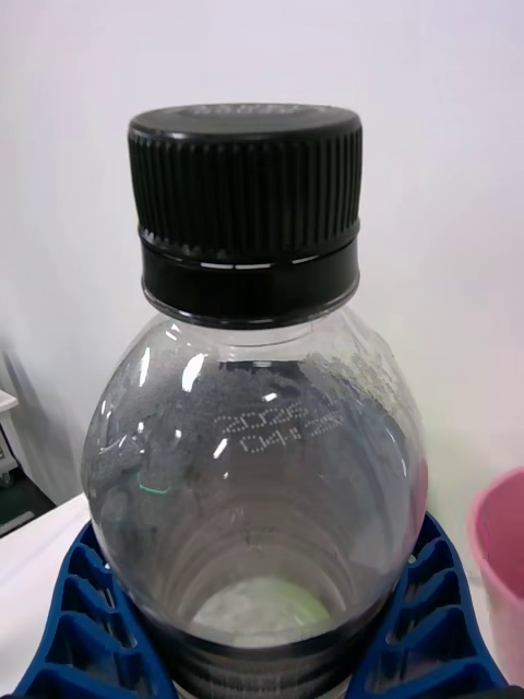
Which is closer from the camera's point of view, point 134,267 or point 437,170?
point 437,170

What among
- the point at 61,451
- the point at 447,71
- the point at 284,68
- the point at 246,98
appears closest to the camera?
the point at 447,71

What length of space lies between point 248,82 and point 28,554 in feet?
2.705

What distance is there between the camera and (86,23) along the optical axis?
631 millimetres

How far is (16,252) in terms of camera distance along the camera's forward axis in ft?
4.117

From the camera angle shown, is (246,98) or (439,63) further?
(246,98)

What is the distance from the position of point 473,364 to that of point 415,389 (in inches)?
2.74

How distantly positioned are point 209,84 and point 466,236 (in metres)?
0.352

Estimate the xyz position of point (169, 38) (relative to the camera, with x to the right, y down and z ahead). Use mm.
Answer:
(-109, -389, 524)

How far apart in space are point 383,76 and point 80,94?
0.566 m

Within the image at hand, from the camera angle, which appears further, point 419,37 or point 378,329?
point 378,329

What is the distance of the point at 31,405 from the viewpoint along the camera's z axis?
1.875 m

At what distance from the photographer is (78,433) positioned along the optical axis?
1.496 meters

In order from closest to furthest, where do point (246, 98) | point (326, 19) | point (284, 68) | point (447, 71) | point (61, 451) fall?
point (447, 71), point (326, 19), point (284, 68), point (246, 98), point (61, 451)

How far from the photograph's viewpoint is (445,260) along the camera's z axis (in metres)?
0.380

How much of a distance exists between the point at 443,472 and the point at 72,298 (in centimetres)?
93.5

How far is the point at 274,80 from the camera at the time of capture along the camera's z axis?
1.446ft

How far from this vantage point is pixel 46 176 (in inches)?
36.27

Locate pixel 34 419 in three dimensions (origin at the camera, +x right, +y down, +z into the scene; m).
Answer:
(-1.022, 0.308, 1.954)

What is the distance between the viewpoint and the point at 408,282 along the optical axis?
0.412m

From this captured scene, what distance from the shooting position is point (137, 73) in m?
0.589

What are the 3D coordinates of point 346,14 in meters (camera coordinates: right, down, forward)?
(0.077, -0.294, 0.369)

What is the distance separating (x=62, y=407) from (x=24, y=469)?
1518 mm
